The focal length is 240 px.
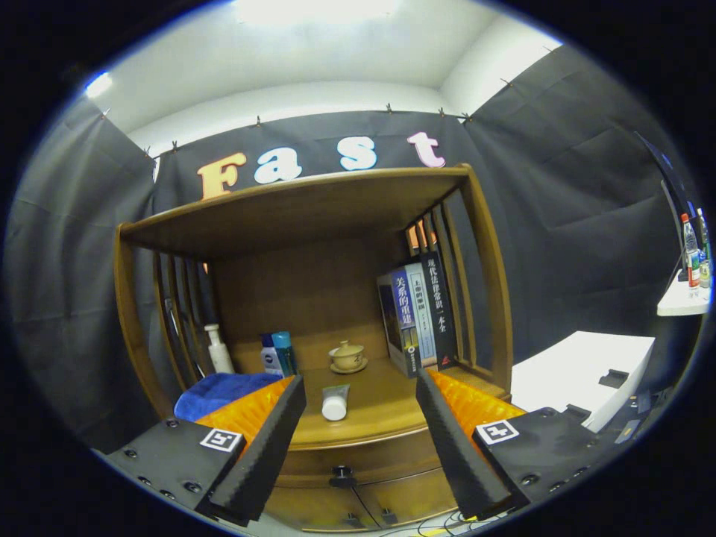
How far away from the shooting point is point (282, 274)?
0.635 metres

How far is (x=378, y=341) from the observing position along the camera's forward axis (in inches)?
24.80

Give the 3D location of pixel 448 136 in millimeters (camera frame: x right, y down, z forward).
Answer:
(575, -973, 1269)

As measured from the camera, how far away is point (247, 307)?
612 millimetres

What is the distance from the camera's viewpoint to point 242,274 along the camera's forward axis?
624 mm

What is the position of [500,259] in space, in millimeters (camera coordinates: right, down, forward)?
(199, -17, 301)

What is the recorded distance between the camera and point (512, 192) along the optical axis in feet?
3.567

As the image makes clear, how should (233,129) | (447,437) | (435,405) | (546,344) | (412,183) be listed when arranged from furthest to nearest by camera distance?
(233,129) → (546,344) → (412,183) → (435,405) → (447,437)

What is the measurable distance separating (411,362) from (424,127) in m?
1.539

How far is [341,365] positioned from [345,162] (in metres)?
1.116

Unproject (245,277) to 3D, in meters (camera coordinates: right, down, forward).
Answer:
(-0.309, 0.025, 0.624)

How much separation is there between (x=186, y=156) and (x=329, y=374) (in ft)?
5.179

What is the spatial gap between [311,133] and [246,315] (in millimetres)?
1209

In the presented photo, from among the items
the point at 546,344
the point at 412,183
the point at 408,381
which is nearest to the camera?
the point at 412,183

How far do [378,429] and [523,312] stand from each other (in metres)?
1.056

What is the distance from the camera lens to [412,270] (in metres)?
0.469

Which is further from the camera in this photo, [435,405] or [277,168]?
[277,168]

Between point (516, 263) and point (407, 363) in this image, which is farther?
point (516, 263)

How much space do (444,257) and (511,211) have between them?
0.978 metres

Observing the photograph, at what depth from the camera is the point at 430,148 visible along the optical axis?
1240 mm

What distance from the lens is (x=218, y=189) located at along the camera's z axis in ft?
3.540

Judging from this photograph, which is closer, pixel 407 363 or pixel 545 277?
pixel 407 363

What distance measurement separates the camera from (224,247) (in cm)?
50.6
